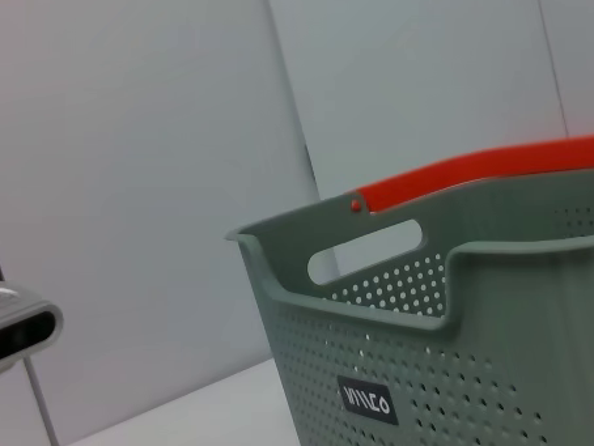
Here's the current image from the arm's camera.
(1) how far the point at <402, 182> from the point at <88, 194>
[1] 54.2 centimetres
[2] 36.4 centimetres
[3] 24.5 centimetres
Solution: [2]
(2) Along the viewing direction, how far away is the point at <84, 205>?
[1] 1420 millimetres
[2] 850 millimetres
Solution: [2]
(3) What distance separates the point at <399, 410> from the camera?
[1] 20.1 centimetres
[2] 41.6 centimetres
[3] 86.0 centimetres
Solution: [2]
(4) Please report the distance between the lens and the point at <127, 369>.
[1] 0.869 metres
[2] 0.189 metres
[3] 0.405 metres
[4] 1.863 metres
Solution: [1]
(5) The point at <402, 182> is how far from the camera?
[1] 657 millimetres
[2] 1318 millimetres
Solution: [1]
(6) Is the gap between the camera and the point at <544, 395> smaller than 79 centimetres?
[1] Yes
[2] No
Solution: [1]
